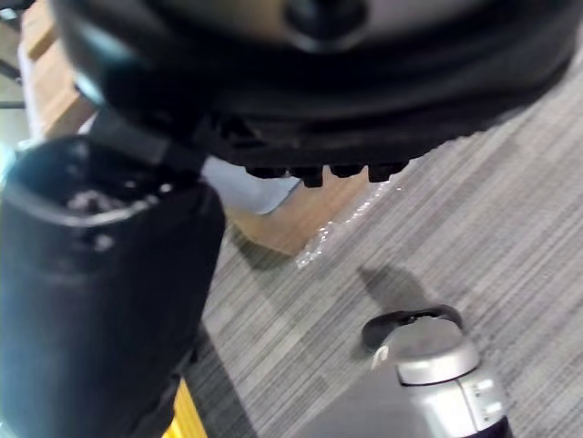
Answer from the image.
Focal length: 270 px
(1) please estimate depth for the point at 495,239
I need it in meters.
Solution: 0.554
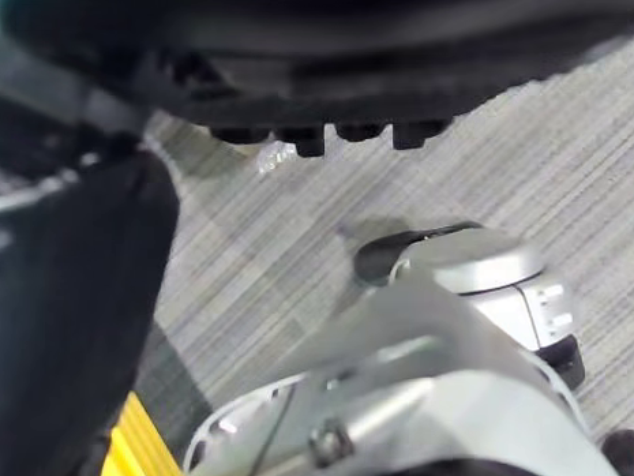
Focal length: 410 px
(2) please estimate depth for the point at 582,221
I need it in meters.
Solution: 0.583
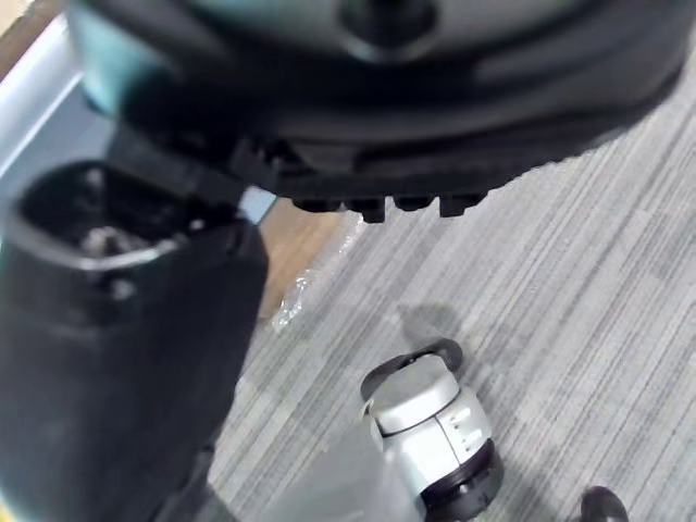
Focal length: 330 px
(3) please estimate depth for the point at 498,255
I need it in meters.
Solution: 0.628
